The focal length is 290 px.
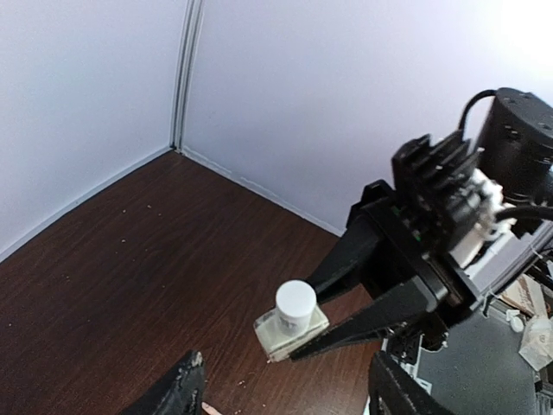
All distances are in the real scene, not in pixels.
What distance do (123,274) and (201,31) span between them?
0.61 meters

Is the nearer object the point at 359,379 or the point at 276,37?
the point at 359,379

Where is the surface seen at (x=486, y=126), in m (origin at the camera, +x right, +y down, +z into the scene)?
(0.126, -0.056, 0.146)

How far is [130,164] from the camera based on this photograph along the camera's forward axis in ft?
2.29

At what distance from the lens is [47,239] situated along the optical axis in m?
0.46

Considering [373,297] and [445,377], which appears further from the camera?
[445,377]

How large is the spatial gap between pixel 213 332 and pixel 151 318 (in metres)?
0.11

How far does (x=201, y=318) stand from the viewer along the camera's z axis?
1.495 ft

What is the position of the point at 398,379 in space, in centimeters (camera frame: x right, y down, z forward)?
(3.3, 4.7, 7.1)

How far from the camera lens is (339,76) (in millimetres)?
561

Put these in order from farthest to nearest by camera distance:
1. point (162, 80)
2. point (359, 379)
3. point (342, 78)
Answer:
point (162, 80)
point (342, 78)
point (359, 379)

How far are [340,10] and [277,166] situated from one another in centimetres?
40.8

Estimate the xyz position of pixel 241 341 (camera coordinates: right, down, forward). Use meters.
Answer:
(-0.071, 0.205, 0.447)

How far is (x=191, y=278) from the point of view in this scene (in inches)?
20.00

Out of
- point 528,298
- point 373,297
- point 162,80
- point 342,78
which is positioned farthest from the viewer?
point 528,298

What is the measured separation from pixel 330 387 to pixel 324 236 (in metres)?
0.36

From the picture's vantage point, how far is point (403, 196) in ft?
0.41

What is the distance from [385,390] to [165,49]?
0.78 meters

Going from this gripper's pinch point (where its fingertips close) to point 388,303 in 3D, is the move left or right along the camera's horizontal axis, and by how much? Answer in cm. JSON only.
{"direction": "right", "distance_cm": 5.1}

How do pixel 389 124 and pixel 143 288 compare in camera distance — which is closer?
pixel 143 288

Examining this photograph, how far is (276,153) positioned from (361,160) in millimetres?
214

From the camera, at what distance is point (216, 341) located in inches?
17.02

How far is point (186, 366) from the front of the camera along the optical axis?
0.258ft

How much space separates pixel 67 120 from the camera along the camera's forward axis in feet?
1.48

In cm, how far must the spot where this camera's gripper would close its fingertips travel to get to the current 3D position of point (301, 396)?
38.5

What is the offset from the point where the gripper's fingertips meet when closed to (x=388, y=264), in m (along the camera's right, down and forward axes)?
(0.060, -0.024, 0.070)

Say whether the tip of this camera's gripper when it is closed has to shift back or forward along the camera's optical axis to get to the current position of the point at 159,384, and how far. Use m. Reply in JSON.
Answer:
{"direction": "back", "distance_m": 0.026}
